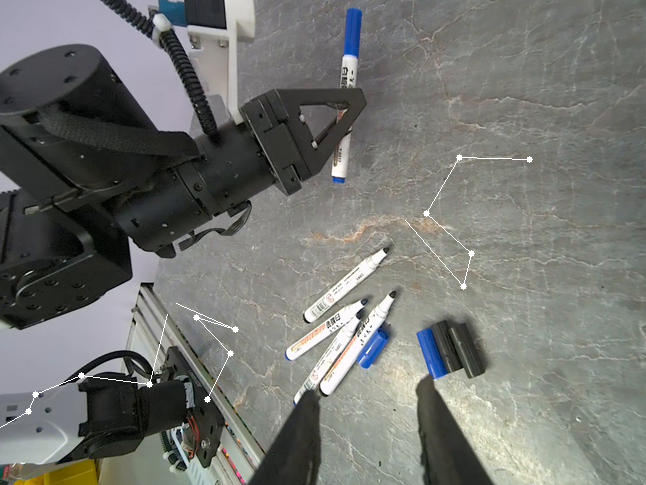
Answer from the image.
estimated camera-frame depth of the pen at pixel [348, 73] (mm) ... 272
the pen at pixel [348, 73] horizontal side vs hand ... left
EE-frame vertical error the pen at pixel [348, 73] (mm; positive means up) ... 75
